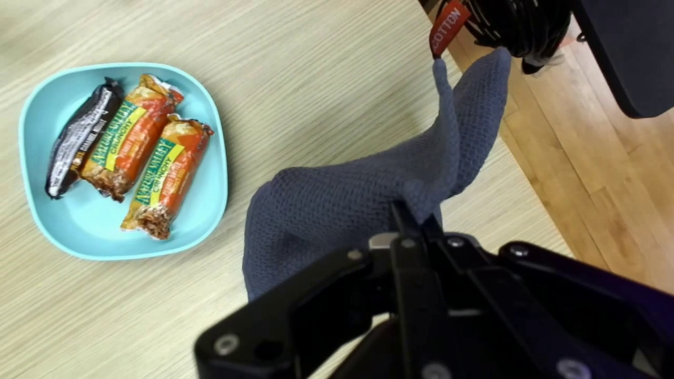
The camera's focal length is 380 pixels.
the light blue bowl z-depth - 39.3 cm
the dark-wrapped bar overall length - 12.3 cm
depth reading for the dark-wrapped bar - 36.6 cm
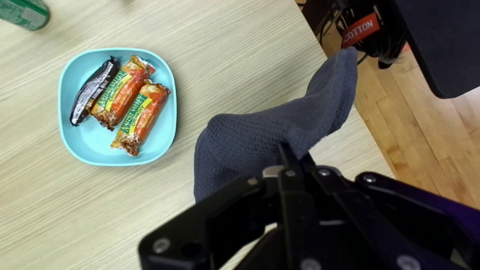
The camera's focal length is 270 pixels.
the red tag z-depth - 48.0 cm
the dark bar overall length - 12.3 cm
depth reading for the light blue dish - 45.9 cm
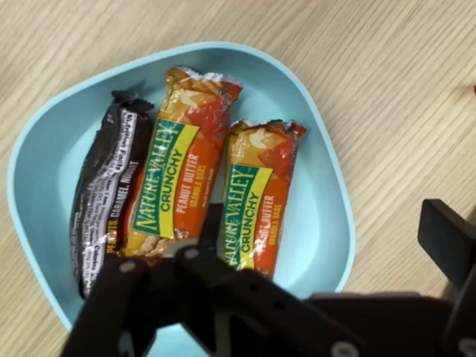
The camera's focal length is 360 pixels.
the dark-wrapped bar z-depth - 20.9 cm
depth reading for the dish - 21.4 cm
